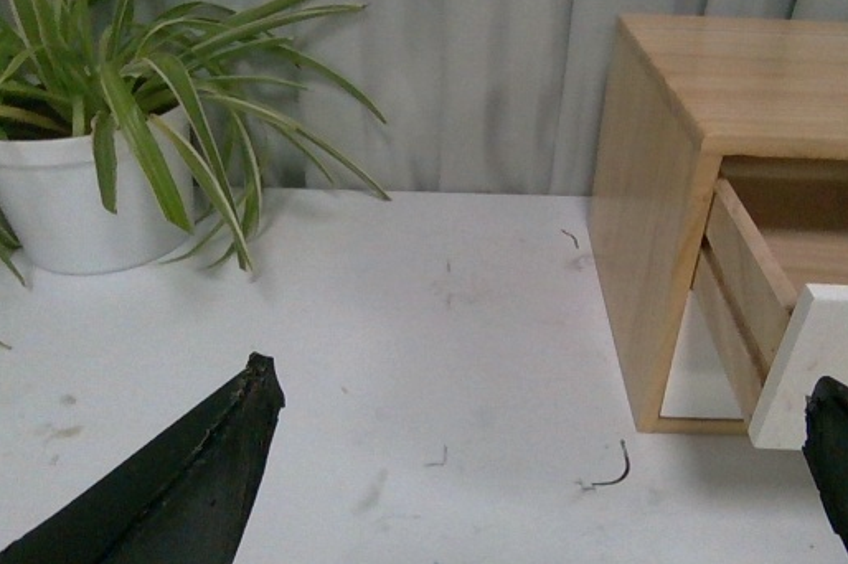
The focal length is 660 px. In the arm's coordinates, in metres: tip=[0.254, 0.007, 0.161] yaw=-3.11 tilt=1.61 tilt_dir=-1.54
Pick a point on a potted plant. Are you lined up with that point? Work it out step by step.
Potted plant: at (103, 142)
Where the gripper would land if it went straight down: below the image
Offset right in the image ~ -0.241 m
Offset up in the image ~ 0.320 m
Image right, in the arm's axes = (cos(yaw), sin(yaw)) = (cos(-3.11), sin(-3.11)) = (-1.000, -0.032)
Image up, in the arm's axes = (-sin(yaw), cos(yaw)) = (0.032, -1.000)
Move = offset right * image right + offset up * image up = -0.241 * (-1.000, -0.032) + 0.320 * (0.032, -1.000) = (0.251, -0.312) m
Goal = tip + move = (0.254, 0.007) + (0.251, -0.312) = (0.505, -0.305) m
Length of the move = sqrt(0.251**2 + (-0.312)**2) = 0.400 m
Lined up (within 0.02 m)? 0.400 >= 0.02, so no
